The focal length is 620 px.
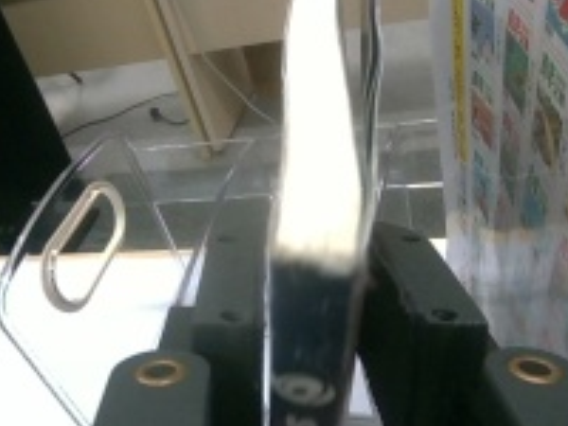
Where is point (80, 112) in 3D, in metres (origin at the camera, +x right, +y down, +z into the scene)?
(-0.767, -0.379, 2.303)

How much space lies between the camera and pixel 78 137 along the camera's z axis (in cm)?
214.0

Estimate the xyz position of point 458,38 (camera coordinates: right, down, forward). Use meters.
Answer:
(0.068, -0.068, 0.246)

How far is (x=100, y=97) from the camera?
2.340 metres

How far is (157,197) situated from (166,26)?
4.297 feet

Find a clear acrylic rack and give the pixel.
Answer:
[83, 231]

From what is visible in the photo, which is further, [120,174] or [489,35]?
[120,174]

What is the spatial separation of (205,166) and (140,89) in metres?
2.062

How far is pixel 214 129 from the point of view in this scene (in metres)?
1.806

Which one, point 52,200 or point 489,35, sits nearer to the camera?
point 489,35

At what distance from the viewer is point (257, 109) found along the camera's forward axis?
193.2 cm

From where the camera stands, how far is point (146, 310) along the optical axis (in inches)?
17.12

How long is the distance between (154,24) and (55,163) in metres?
0.438

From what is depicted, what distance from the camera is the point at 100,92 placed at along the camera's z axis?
7.817ft

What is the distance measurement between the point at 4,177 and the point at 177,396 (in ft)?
5.286

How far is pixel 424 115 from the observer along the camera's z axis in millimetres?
1725

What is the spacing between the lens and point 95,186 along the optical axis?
0.328m

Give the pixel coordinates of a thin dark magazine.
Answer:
(333,61)

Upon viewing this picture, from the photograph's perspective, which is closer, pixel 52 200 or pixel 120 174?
pixel 52 200
